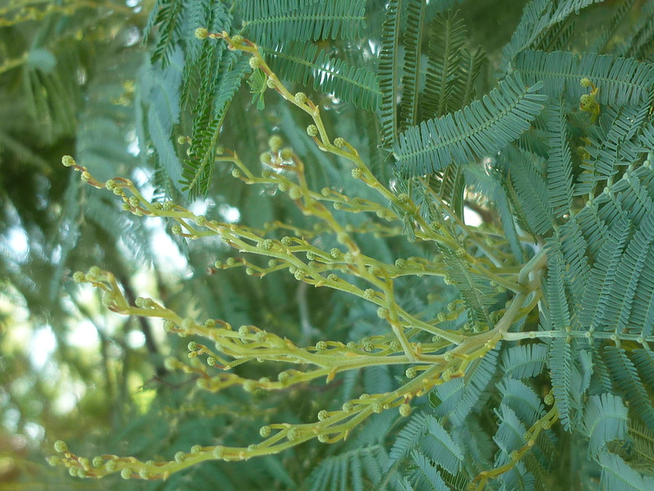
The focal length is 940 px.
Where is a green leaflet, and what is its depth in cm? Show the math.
Pixel: (470, 129)
Edge pixels: (398, 164), (542, 95)
Span in the image = √((542 − 398)² + (164 − 95)²) = 160 px
Actual span ≈ 3.4 cm
Distance = focal length × actual span / span in the image = 940 × 3.4 / 160 = 20.0 cm
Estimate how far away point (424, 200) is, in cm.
21.0
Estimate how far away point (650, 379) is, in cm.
20.4
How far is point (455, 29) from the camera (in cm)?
21.3
